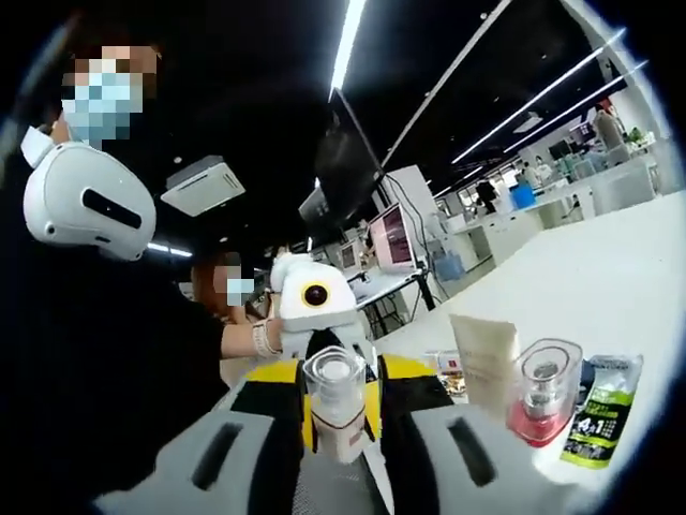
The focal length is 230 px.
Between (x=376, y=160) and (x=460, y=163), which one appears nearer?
(x=376, y=160)

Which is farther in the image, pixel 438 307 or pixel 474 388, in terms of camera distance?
pixel 438 307

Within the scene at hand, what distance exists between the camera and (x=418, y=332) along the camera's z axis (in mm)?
569

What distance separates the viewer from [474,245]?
351.6 centimetres

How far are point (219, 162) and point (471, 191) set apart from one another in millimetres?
5255

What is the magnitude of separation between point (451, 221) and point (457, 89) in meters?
2.213

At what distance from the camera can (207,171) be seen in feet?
7.023

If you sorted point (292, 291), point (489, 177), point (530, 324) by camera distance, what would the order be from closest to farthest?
point (292, 291) < point (530, 324) < point (489, 177)

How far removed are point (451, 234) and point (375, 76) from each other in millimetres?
2689

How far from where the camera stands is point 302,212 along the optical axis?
1986 mm

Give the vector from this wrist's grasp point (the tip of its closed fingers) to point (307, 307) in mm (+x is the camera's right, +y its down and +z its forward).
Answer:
(-44, -6, 86)

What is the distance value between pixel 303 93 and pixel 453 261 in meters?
3.139

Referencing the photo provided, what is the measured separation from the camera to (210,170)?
7.043 ft

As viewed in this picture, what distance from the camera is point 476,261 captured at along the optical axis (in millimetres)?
3397

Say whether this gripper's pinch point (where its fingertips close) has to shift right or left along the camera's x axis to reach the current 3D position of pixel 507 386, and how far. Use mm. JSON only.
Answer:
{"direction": "right", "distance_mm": 85}

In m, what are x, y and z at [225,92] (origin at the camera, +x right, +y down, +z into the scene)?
(-1.068, -1.518, 1.474)

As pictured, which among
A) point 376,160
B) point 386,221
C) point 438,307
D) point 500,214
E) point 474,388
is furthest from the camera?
point 500,214

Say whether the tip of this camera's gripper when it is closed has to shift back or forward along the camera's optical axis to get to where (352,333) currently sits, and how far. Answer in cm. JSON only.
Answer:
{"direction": "forward", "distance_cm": 9.2}

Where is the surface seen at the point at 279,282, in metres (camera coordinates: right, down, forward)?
(-0.067, 0.028, 0.237)

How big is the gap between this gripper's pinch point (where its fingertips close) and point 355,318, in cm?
10.1

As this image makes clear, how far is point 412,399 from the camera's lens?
72 millimetres

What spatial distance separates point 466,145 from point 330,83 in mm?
3902

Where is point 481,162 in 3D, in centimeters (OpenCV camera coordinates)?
(356.1, -238.8, 455.1)

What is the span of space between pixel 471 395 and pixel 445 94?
370.4cm

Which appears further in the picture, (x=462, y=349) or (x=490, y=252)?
(x=490, y=252)

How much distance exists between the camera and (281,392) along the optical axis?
0.243ft

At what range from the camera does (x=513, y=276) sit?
0.565 metres
